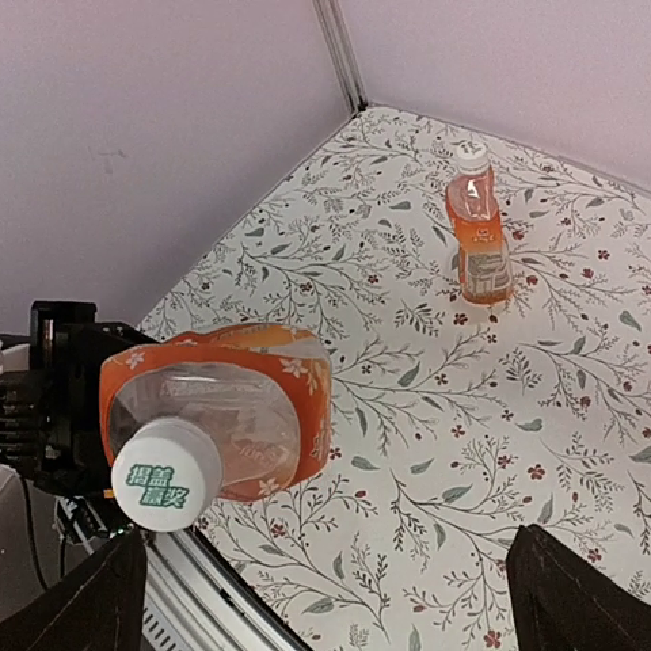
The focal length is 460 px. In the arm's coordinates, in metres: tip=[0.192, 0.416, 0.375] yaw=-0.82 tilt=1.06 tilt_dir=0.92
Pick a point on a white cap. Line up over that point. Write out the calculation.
White cap: pixel (166, 474)
Spot straight below the gripper: (439, 583)
Error right in the image ≈ -0.044 m
Error up in the image ≈ 0.023 m
Image right, in the arm's axes = (cos(yaw), sin(yaw)) = (cos(-0.82), sin(-0.82)) = (0.682, -0.731)
Image up, in the arm's axes = (-sin(yaw), cos(yaw)) = (0.731, 0.682)
Move = error right * image right + error up * image up = -0.044 * (0.682, -0.731) + 0.023 * (0.731, 0.682) = (-0.013, 0.048) m
Target = tip + move = (0.192, 0.416) + (-0.013, 0.048) = (0.179, 0.464) m
Distance to move = sqrt((-0.013)^2 + 0.048^2) = 0.050 m
Lined up to begin with (within 0.02 m)? 0.050 >= 0.02, so no
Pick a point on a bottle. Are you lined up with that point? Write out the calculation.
Bottle: pixel (471, 202)
Spot straight below the gripper: (439, 583)
Error right in the image ≈ 0.086 m
Error up in the image ≈ 0.314 m
Image right, in the arm's axes = (cos(yaw), sin(yaw)) = (cos(-0.82), sin(-0.82)) = (0.682, -0.731)
Image up, in the arm's axes = (-sin(yaw), cos(yaw)) = (0.731, 0.682)
Move = error right * image right + error up * image up = 0.086 * (0.682, -0.731) + 0.314 * (0.731, 0.682) = (0.288, 0.151) m
Target = tip + move = (0.192, 0.416) + (0.288, 0.151) = (0.480, 0.567) m
Distance to move = sqrt(0.288^2 + 0.151^2) = 0.325 m
Lined up (within 0.02 m)? 0.325 >= 0.02, so no
